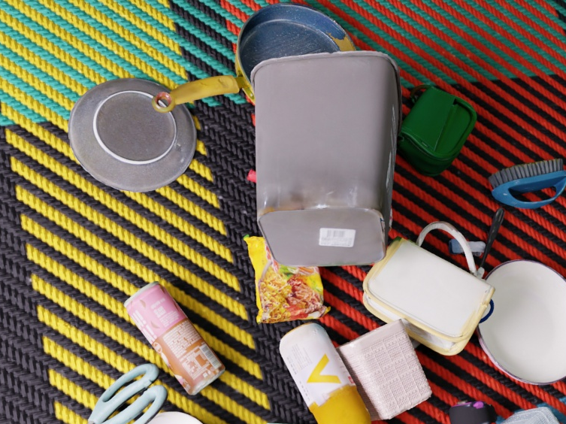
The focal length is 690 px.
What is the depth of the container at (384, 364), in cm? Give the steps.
Opposite edges: (367, 332), (406, 411)
Physical size ~ 11.8 cm
Apparent size = sqrt((406 - 367)**2 + (411 - 332)**2) = 88 px
Depth = focal length * physical size / apparent size = 690 * 11.8 / 88 = 92.5 cm
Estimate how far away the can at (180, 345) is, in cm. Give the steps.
Opposite edges: (138, 289), (210, 383)
Physical size ~ 15.1 cm
Apparent size = sqrt((210 - 138)**2 + (383 - 289)**2) = 118 px
Depth = focal length * physical size / apparent size = 690 * 15.1 / 118 = 88.3 cm
